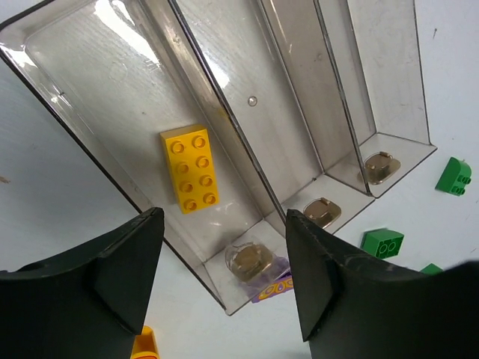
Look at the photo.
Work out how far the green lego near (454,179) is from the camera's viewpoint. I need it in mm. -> I'd estimate 392 millimetres.
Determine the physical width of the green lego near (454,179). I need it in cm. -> 3.6 centimetres or so.
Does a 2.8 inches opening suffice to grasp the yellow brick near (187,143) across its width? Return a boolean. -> true
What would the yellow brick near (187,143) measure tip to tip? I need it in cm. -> That's around 6.5 centimetres.
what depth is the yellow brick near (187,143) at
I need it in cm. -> 21.2 centimetres, roughly.
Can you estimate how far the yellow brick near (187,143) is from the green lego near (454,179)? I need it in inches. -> Best guess: 14.9 inches.
